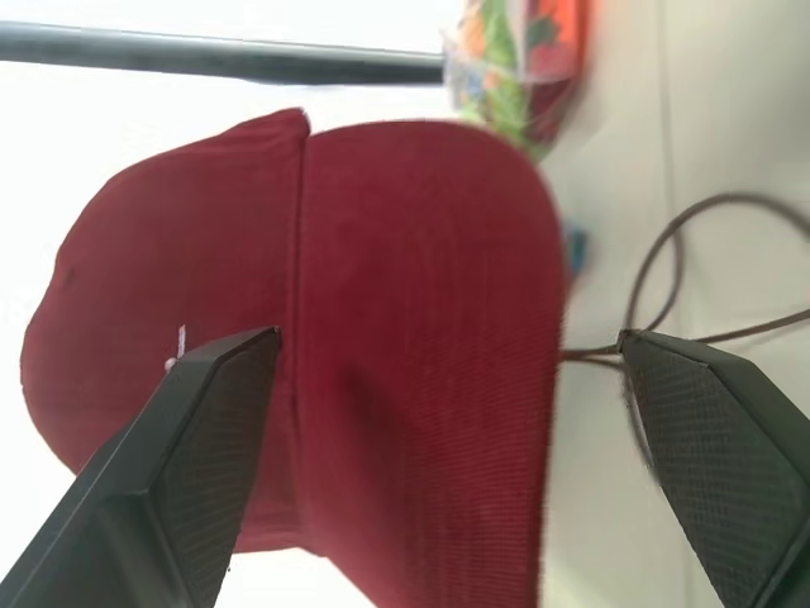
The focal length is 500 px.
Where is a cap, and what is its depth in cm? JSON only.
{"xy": [418, 343], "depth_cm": 10.3}
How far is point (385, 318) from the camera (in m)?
0.112
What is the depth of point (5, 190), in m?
0.659
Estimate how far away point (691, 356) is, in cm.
8.1
